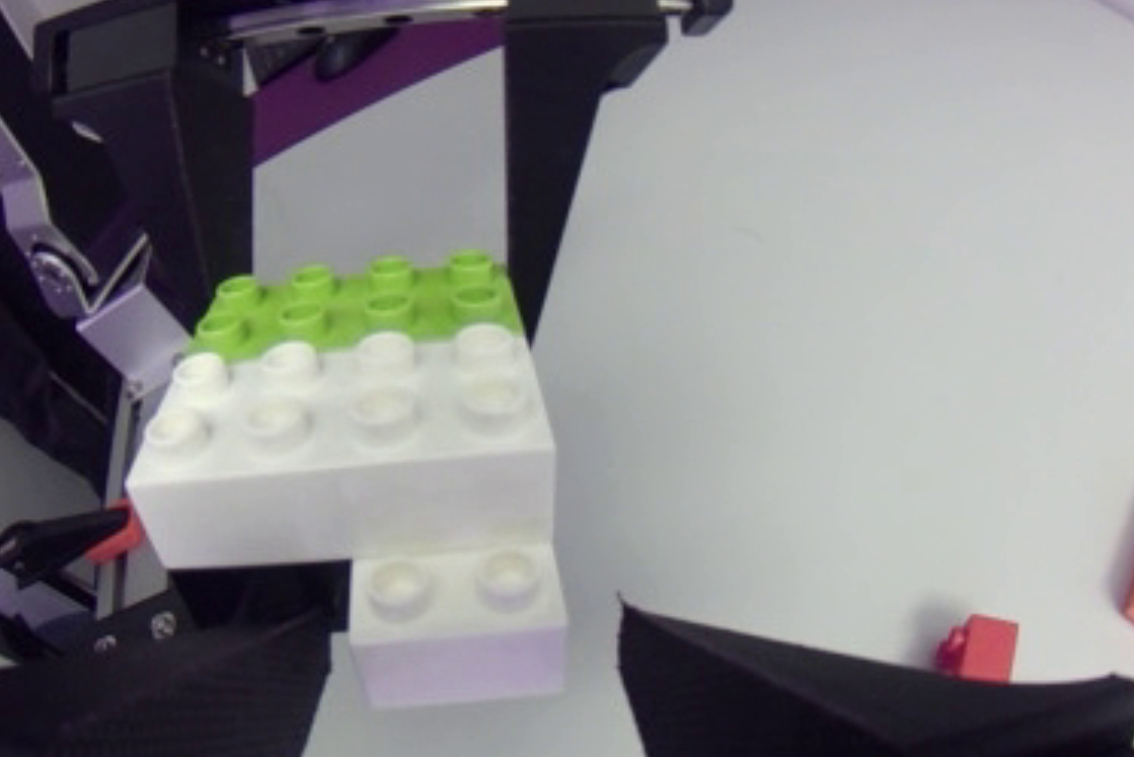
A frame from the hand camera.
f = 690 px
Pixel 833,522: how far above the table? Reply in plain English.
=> Its height is 0.000 meters.
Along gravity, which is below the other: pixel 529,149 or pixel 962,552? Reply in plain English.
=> Pixel 962,552 is lower.
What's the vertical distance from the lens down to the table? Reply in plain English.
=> It's 0.255 meters up.
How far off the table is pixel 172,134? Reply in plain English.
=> Its height is 0.218 meters.
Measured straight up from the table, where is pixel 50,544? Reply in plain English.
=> Its height is 0.064 meters.
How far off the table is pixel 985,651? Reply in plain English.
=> It's 0.031 meters up.
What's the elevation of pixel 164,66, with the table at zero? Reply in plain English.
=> It's 0.230 meters up.
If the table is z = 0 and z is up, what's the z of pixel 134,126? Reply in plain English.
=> Its height is 0.223 meters.
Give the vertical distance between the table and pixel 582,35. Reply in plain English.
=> It's 0.204 meters up.
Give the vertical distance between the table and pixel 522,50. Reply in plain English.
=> It's 0.205 meters up.
